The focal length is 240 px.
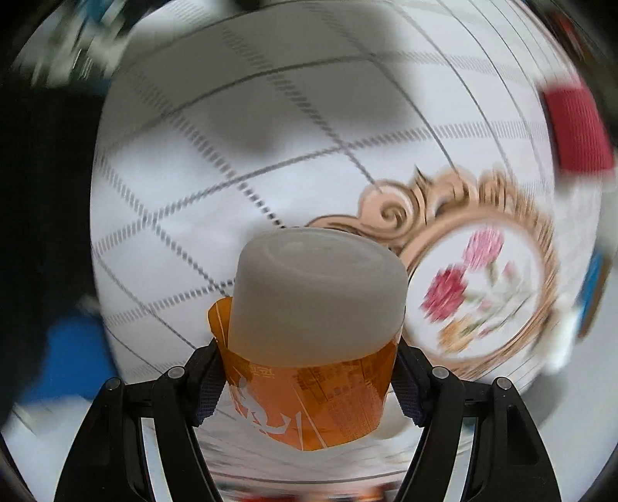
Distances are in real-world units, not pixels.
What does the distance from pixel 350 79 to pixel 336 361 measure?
14.1 cm

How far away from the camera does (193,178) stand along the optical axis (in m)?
0.12

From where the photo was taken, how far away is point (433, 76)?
10.4 cm

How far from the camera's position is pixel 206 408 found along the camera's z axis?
0.07 metres

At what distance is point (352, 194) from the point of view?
5.13 inches

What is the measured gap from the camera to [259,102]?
10.5 cm

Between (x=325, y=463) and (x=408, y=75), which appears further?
(x=325, y=463)

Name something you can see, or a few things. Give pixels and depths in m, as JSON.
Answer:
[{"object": "cup", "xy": [317, 304], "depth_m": 0.080}]

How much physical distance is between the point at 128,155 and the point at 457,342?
0.30m

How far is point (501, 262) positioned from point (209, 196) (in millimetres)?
236

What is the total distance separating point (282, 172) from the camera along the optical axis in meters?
0.12

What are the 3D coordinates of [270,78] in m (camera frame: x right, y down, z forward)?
(-0.020, -0.100, 0.100)

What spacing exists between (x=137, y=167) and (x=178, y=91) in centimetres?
5.1

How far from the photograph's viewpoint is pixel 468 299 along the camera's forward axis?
6.73 inches

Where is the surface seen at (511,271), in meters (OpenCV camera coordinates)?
(0.199, 0.008, 0.168)

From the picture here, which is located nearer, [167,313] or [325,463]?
[167,313]

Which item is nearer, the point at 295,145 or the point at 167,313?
the point at 295,145

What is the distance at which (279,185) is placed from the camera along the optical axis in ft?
0.41
